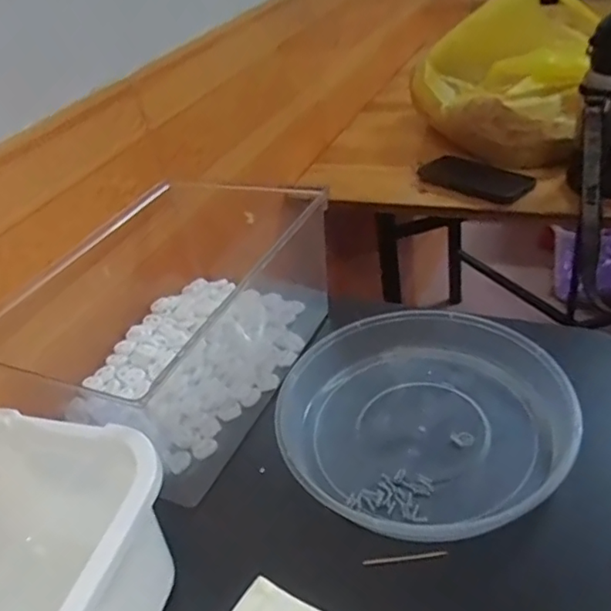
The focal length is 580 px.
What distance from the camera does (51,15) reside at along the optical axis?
5.866ft

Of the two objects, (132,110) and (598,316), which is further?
(598,316)

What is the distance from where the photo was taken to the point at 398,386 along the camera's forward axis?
0.543 metres

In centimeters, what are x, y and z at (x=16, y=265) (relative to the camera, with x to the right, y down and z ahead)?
(-26.4, -3.6, 52.9)

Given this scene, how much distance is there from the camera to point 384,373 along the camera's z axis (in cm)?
55.5

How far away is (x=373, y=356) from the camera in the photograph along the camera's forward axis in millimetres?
571

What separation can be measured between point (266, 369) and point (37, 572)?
25.8 centimetres

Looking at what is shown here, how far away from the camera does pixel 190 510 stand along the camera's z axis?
1.543 ft

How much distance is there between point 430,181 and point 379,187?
8.3 cm

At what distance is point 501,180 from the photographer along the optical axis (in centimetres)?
89.7

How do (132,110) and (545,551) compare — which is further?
(132,110)

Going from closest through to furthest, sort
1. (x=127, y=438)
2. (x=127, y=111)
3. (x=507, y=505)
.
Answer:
(x=127, y=438)
(x=507, y=505)
(x=127, y=111)

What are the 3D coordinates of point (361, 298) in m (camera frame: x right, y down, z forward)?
(0.133, -0.015, 1.379)

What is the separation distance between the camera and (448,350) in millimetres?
561

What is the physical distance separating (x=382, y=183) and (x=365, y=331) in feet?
1.381

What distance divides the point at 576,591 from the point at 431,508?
0.398ft

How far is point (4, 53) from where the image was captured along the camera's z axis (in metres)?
1.797

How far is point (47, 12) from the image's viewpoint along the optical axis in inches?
69.61

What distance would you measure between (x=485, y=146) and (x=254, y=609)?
75.8cm

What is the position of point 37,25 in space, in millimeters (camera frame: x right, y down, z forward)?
(-826, -861, 1782)

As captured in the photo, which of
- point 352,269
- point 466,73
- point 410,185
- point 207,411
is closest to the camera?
point 207,411

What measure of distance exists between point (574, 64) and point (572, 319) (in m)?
0.800
